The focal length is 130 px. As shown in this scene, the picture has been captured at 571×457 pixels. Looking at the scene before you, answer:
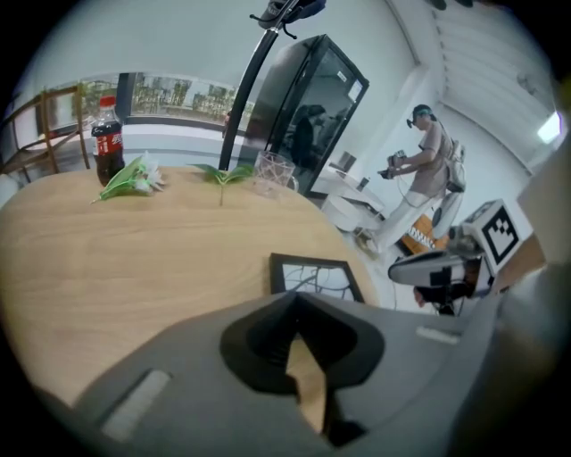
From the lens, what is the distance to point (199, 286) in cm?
12.0

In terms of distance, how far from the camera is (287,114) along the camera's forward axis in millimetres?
439

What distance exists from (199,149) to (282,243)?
0.849m

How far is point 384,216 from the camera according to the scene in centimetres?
231.0

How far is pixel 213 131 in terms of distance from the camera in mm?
785

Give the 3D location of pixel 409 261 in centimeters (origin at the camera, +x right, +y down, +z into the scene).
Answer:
(16.6, 5.1, 14.9)

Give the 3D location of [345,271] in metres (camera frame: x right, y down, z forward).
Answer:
(0.096, 0.083, 0.221)

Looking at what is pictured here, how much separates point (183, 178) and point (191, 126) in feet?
3.000

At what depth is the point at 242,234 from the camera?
19.8 cm

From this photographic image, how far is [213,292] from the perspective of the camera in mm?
123

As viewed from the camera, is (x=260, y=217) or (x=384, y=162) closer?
(x=260, y=217)

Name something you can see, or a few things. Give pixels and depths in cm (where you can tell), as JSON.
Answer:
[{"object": "green leaf", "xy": [219, 175], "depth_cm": 25.7}, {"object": "clear glass", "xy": [272, 174]}]

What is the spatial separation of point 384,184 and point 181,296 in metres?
2.942

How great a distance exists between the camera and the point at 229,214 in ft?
0.708

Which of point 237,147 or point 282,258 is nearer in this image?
point 282,258

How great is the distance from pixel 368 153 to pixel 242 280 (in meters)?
2.069

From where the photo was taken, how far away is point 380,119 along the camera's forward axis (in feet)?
4.143

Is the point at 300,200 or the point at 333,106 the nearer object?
the point at 300,200
